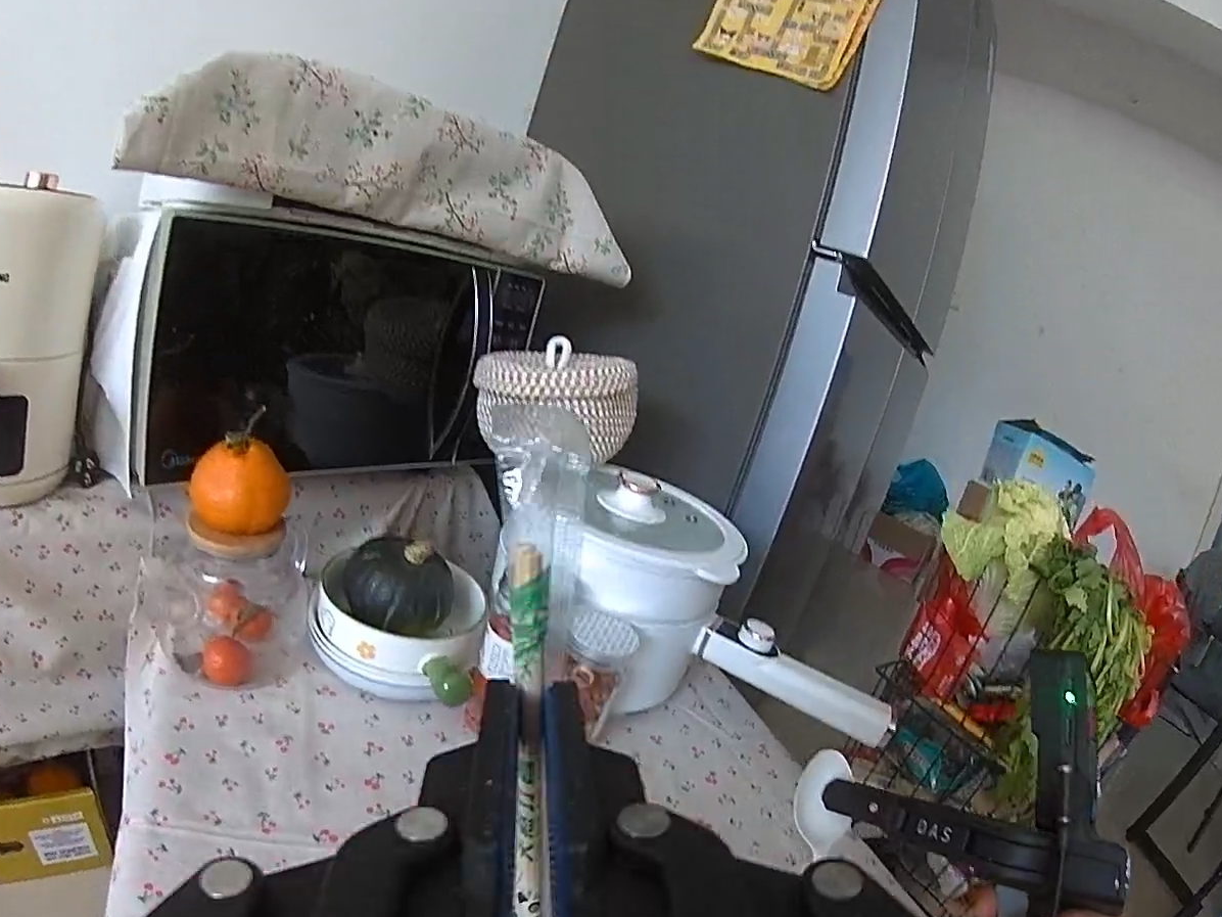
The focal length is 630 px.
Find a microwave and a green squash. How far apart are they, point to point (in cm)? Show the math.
Microwave: pixel (332, 333), depth: about 55.8 cm
Green squash: pixel (394, 583), depth: about 51.4 cm
Gap in the image plane: about 24.5 cm
Depth gap = 55.8 - 51.4 = 4.4 cm
Distance = sqrt(gap in the image plane^2 + depth gap^2) = sqrt(24.5^2 + 4.4^2) = 24.9 cm
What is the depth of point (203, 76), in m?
0.320
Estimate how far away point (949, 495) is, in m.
2.391
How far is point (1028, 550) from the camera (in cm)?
43.5
